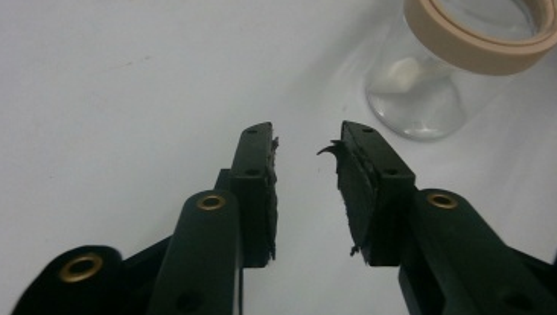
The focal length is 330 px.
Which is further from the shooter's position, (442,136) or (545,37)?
(442,136)

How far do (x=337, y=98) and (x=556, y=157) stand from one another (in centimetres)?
16.7

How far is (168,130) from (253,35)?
0.106m

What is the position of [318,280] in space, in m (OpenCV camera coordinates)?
(0.024, 0.072, 0.193)

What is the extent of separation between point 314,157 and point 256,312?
0.338 feet

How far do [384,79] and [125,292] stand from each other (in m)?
0.207

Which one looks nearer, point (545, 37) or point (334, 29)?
point (545, 37)

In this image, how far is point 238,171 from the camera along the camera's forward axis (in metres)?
0.084

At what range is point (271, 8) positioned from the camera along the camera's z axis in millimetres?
283

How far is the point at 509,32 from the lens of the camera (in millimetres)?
177

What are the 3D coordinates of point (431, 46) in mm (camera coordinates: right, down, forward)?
(79, -57, 168)

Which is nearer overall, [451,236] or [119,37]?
[451,236]

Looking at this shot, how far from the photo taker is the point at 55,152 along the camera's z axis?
0.707 ft

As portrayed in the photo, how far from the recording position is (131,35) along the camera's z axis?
0.857ft

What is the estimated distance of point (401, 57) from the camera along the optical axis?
0.198 m

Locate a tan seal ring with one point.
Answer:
(484,44)

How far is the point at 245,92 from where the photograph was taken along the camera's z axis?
9.62 inches

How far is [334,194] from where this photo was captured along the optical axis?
0.216m
